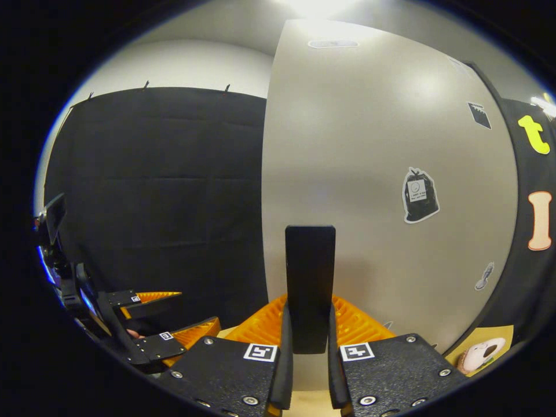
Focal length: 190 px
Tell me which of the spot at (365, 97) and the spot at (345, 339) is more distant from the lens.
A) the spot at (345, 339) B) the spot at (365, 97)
B
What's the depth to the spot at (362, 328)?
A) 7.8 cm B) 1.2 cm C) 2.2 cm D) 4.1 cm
A
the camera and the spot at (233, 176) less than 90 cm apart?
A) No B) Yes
B
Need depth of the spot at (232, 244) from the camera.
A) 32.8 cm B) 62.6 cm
B
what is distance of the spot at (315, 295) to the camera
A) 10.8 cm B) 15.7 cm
A
